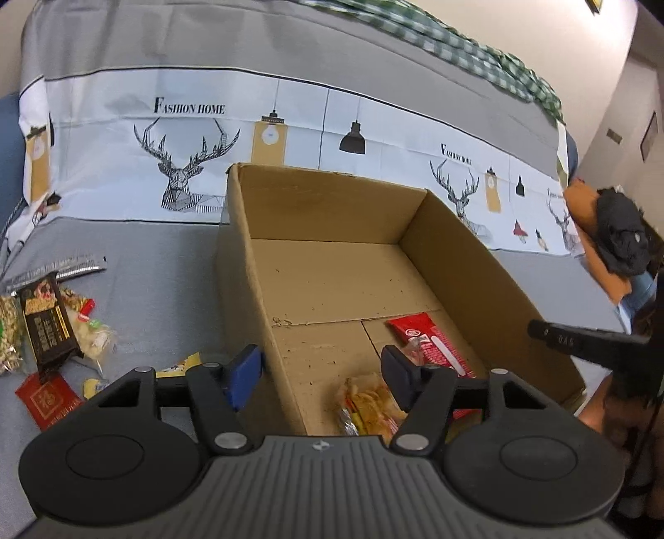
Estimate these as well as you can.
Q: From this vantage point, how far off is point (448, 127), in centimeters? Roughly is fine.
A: 66 cm
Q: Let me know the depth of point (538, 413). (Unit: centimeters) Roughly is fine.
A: 6 cm
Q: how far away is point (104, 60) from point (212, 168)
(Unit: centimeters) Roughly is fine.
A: 30 cm
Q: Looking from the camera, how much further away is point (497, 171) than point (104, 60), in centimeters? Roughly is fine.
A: 46 cm
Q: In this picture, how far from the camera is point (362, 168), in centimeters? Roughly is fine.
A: 60 cm
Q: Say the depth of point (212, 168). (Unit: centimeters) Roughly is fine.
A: 49 cm
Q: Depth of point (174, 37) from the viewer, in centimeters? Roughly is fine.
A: 36 cm
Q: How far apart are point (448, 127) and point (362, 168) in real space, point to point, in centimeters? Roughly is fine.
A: 28 cm
